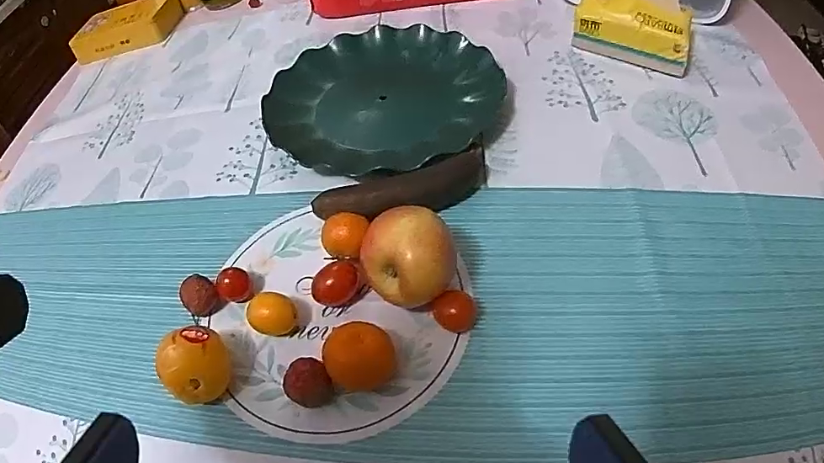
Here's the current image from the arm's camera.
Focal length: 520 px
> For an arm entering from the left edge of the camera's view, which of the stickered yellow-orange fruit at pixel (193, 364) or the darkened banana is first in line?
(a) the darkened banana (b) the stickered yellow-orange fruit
b
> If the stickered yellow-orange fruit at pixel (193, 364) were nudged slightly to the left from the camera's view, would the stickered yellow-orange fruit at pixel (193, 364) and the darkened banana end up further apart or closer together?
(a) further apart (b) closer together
a
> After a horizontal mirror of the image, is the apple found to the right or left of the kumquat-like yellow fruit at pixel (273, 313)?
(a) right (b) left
b
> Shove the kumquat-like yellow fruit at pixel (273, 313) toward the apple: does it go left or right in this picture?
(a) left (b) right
b
